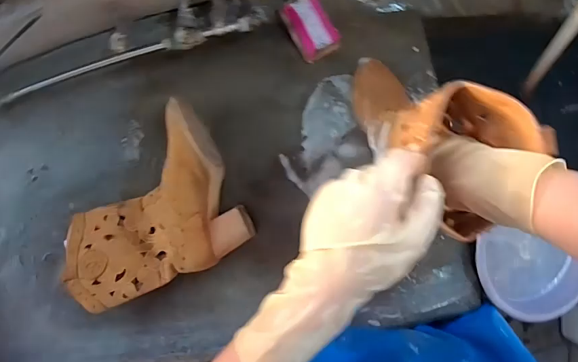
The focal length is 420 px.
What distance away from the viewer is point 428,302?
0.64 metres

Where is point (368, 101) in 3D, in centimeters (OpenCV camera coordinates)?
(11.8, -12.0, 61.8)

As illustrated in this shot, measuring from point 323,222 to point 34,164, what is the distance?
677mm

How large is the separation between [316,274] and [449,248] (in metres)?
0.45

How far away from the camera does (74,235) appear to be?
0.67m

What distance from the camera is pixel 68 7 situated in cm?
56.5

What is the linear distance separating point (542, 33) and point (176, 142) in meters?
0.91

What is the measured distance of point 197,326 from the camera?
67.4 centimetres

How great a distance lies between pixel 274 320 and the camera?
11.79 inches

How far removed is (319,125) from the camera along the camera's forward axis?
2.205ft

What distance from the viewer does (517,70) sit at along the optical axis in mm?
1073

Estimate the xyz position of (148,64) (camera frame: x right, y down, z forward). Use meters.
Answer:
(-0.261, -0.208, 0.711)

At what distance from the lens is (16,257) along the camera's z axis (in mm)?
715

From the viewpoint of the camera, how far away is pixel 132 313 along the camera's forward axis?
0.67 m

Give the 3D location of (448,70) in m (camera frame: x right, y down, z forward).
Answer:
(0.542, -0.384, 1.332)

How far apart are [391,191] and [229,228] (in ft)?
1.26
